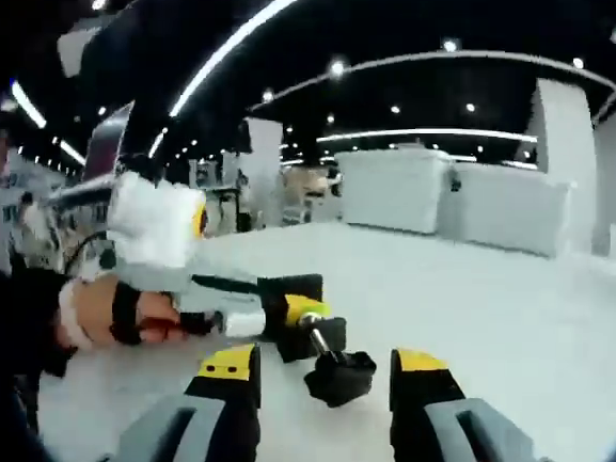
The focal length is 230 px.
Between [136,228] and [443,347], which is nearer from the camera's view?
[136,228]

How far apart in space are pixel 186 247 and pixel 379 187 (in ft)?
2.292

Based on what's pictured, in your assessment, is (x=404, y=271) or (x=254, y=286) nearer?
(x=254, y=286)

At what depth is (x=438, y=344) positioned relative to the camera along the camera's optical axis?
154 mm

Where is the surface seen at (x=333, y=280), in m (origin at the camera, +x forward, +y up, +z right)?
(0.317, -0.071, 0.037)

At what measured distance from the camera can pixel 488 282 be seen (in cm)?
27.2

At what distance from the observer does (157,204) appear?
0.403 feet

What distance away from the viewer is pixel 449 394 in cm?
5.5

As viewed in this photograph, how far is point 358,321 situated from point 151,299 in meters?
0.186

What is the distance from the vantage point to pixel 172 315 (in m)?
0.138

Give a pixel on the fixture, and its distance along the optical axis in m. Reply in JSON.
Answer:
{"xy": [342, 379], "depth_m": 0.094}

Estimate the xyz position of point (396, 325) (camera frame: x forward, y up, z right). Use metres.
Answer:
(0.192, -0.092, 0.085)

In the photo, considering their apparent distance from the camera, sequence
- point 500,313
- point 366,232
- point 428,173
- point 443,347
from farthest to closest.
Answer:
1. point 366,232
2. point 428,173
3. point 500,313
4. point 443,347

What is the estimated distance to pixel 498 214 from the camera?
1.549ft

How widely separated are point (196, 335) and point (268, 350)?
72 millimetres

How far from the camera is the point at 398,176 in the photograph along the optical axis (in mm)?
671

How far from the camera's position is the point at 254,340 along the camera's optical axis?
6.92 inches
